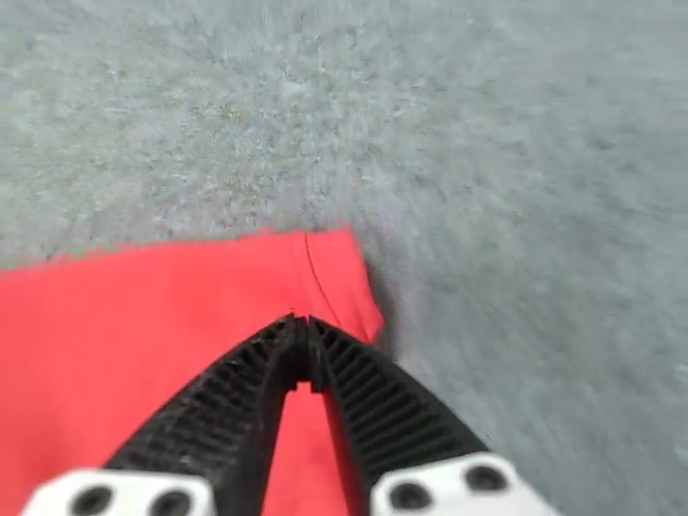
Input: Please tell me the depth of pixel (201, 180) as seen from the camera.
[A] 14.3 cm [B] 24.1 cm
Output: B
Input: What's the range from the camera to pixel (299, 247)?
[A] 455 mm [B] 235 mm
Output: B
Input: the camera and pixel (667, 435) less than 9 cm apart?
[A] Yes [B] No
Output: B
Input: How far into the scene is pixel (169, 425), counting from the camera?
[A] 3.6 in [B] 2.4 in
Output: A
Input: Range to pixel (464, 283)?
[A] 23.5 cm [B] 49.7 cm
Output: A
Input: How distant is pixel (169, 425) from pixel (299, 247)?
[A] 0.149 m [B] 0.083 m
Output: A
